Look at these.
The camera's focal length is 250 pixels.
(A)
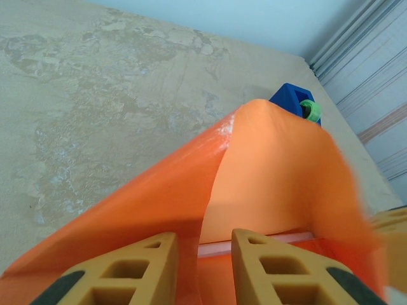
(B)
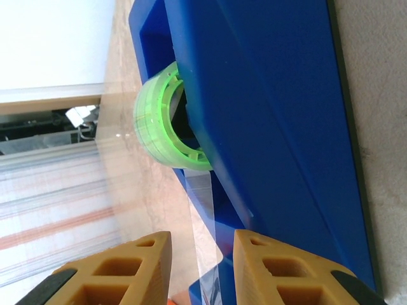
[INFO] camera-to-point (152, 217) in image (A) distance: 8.3 centimetres
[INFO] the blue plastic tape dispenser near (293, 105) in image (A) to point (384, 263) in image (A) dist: 32.0 centimetres
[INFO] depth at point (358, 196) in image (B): 9.8 centimetres
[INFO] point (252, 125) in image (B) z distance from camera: 7.9 centimetres
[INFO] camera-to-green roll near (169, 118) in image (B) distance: 8.1 centimetres
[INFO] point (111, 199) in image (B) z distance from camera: 84.6 centimetres
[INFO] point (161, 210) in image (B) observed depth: 36.6 centimetres
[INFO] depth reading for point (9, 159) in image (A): 23.3 centimetres
